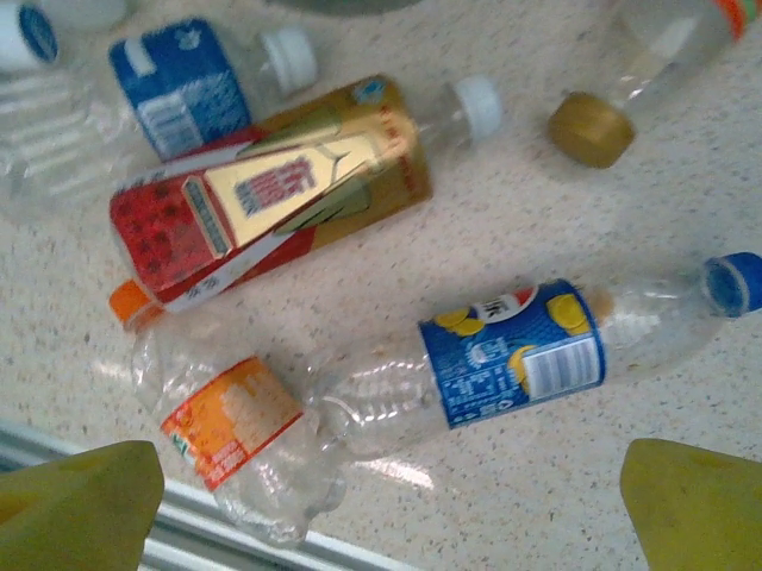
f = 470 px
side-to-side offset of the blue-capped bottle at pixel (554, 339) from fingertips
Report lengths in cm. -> right 7.5 cm
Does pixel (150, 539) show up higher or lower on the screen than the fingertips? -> lower
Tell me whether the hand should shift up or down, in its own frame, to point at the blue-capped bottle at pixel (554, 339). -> down
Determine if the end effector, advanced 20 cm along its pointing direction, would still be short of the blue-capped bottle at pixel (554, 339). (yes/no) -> no
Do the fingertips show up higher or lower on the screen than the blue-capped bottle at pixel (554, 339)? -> lower
